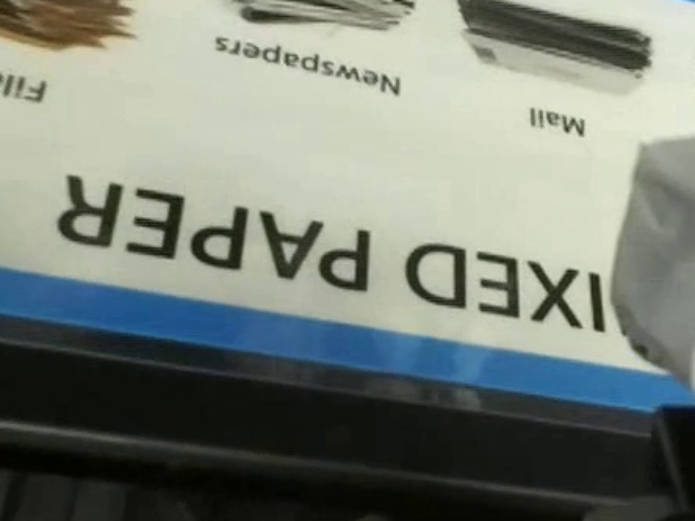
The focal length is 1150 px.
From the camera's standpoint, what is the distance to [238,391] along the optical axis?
0.24m

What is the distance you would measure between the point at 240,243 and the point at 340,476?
59 mm

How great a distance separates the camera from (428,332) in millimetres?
260

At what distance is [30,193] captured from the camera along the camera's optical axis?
0.26 metres

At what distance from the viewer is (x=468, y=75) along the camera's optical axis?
31.4cm

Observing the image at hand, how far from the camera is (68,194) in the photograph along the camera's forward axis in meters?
0.26

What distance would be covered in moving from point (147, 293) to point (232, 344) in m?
0.02

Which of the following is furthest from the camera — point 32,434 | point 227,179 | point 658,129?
point 658,129

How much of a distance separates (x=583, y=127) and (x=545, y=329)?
0.07m

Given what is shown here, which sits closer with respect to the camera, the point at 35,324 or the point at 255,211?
the point at 35,324

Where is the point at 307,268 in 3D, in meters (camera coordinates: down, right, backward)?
(0.002, -0.008, -0.263)

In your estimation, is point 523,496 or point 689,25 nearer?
point 523,496

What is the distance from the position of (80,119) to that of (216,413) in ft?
0.26

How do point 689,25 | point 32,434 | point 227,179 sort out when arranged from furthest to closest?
point 689,25 → point 227,179 → point 32,434

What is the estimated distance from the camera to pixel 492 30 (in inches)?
12.90

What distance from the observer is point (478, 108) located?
0.31 metres

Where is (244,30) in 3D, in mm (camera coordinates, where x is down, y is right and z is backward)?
(-58, -25, -304)

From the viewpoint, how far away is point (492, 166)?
296 millimetres

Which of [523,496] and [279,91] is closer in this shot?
[523,496]

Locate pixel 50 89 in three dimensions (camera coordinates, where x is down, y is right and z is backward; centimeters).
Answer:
(-3.8, -6.6, -27.8)

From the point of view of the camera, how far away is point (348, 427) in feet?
0.80

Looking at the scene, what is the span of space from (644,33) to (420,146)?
9.6 centimetres

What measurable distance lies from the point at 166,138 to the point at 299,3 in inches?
2.46
